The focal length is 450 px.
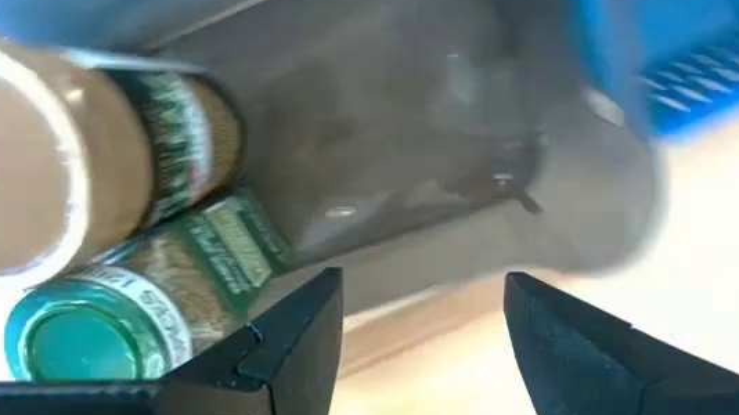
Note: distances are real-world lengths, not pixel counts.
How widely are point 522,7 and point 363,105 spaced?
0.265 feet

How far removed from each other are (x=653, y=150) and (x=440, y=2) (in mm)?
117

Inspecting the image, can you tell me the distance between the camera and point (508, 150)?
0.672 ft

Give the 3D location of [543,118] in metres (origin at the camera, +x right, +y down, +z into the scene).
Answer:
(0.079, -0.040, 0.200)

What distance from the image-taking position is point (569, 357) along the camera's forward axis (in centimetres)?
7.5

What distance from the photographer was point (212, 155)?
0.163 m

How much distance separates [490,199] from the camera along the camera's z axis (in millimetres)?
212

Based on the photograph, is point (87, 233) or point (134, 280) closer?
point (87, 233)

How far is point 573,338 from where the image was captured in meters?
0.073

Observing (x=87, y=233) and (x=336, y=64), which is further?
(x=336, y=64)

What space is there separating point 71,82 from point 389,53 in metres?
0.128

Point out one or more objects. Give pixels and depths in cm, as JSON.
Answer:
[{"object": "tan lid", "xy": [21, 151], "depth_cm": 10.4}, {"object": "green lid", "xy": [76, 342], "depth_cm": 12.0}]

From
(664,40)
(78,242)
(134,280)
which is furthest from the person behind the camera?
(664,40)

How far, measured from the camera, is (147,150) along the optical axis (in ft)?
0.404

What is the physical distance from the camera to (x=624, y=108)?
5.60 inches

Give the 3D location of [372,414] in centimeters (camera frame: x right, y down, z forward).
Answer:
(0.2, 11.5, 24.8)

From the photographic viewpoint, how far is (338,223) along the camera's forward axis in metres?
0.223
